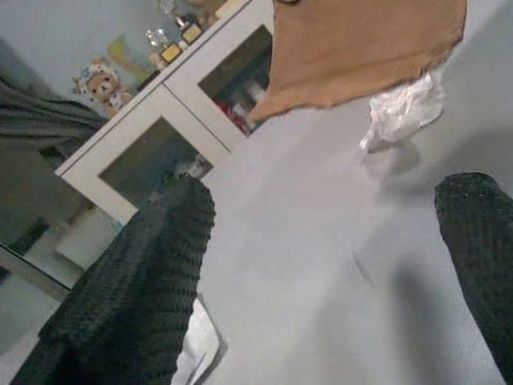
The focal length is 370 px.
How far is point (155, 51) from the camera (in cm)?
119.1
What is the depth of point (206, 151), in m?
1.026
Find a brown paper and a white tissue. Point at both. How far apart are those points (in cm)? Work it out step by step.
Brown paper: pixel (338, 30), depth ≈ 14.1 cm
White tissue: pixel (403, 109), depth ≈ 34.9 cm
Gap in the image plane ≈ 8.7 cm
Depth gap = 34.9 - 14.1 = 20.8 cm
Straight-line distance = √(gap in the image plane² + depth gap²) = √(8.7² + 20.8²) = 22.5 cm
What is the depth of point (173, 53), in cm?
118.5
